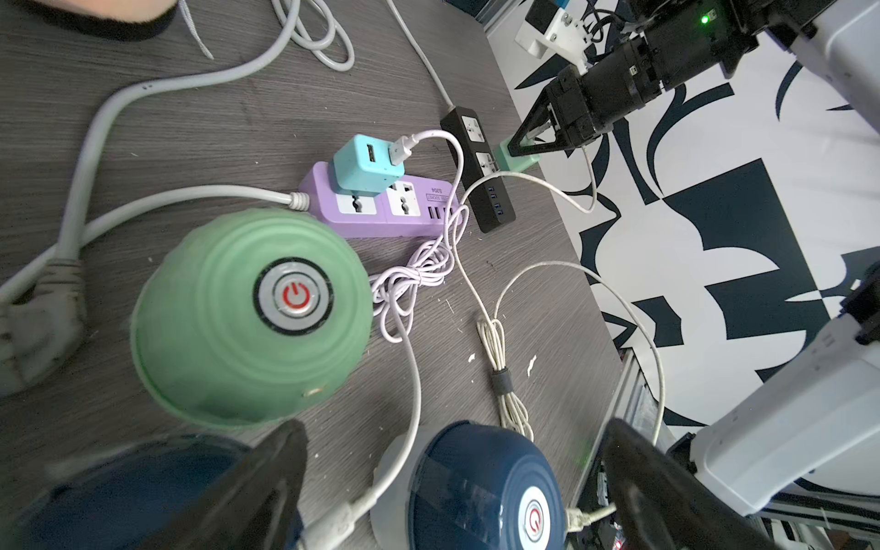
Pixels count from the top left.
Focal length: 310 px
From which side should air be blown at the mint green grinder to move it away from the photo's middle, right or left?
right

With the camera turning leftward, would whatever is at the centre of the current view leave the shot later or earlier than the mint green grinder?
earlier

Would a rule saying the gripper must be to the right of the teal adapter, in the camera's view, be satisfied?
yes

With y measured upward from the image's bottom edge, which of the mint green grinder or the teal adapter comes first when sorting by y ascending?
the mint green grinder

